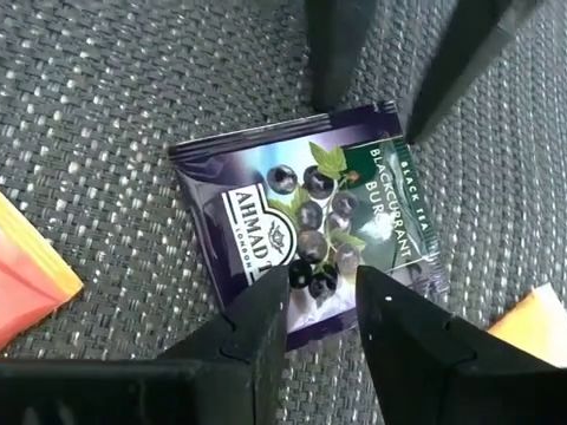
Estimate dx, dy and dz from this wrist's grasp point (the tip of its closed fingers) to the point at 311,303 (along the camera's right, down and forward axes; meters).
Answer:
(0.001, 0.006, 0.000)

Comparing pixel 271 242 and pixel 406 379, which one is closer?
pixel 406 379

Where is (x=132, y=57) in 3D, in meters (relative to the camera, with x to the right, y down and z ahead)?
(-0.044, -0.045, 0.109)

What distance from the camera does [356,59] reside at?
122 mm

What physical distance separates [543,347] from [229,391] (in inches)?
5.06

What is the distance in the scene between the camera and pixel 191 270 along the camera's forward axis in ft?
0.334

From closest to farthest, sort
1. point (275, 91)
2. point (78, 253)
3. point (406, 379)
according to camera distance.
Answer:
1. point (406, 379)
2. point (78, 253)
3. point (275, 91)

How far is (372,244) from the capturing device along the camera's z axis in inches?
4.71

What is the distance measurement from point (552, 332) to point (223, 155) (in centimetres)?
12.8

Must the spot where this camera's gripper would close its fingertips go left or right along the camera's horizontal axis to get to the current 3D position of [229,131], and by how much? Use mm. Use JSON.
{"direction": "left", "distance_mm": 23}

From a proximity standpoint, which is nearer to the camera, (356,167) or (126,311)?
(126,311)

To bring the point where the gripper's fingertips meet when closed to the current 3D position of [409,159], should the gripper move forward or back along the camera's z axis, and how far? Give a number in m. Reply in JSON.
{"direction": "forward", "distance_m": 0.022}

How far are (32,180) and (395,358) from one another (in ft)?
0.311

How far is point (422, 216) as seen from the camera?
0.128 metres

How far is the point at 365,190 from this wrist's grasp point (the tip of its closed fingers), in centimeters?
3.6

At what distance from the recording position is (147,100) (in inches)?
4.25

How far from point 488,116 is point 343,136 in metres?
0.064

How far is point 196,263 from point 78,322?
32 mm

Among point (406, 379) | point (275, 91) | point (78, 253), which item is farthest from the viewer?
point (275, 91)

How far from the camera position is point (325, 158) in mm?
121

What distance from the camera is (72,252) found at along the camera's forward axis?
0.093 m

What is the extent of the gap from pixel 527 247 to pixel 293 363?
0.314 ft

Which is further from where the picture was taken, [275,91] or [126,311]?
[275,91]

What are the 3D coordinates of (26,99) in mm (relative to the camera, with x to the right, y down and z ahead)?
(-67, -30, 98)

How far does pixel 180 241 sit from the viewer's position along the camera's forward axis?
0.103 m

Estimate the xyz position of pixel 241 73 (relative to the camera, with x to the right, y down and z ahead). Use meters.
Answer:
(-0.013, -0.043, 0.119)

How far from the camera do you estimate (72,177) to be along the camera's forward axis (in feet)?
0.319
